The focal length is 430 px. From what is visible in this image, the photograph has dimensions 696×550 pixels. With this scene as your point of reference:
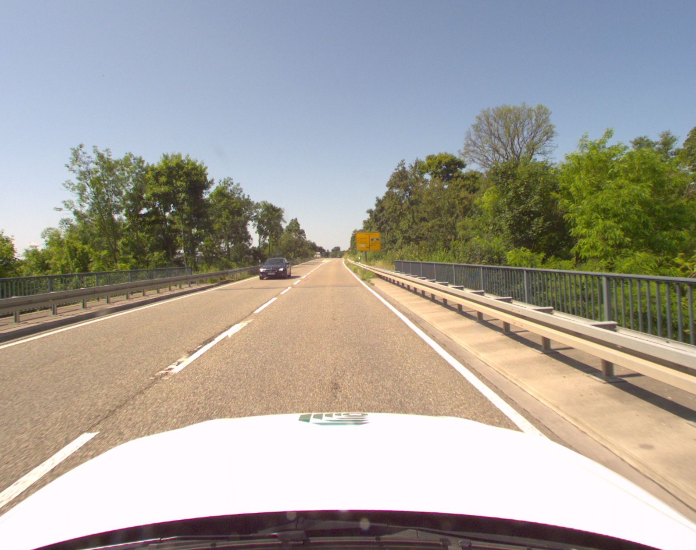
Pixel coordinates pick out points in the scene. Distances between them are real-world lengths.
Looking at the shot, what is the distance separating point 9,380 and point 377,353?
4.81m

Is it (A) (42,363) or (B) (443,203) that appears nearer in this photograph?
(A) (42,363)

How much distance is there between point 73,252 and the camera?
76.9ft

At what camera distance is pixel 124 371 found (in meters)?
5.50

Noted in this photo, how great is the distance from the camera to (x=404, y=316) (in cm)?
1017

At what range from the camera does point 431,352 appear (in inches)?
255

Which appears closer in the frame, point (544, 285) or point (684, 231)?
point (544, 285)

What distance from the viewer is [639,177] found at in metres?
24.3

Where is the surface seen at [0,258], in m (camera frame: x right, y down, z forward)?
(-16.87, -0.76, 19.73)

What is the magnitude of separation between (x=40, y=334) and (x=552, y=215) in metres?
26.1

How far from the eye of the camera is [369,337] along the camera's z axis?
299 inches

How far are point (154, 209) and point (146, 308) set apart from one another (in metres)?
38.6

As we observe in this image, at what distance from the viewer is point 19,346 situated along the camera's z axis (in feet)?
23.6

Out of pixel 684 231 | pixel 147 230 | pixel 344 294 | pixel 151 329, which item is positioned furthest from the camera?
pixel 147 230

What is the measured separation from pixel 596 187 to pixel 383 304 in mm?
19025

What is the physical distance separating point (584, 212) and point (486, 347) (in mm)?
20081

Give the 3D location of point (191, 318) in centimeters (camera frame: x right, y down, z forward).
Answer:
(-378, 103, 1011)

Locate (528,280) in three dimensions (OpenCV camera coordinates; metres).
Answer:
(3.54, 0.09, 8.64)

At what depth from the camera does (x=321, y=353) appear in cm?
661

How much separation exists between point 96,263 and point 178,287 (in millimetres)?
11780

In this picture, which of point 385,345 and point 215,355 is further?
point 385,345

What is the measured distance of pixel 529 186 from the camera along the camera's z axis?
83.1 feet

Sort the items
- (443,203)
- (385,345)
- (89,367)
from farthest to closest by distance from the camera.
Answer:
(443,203), (385,345), (89,367)
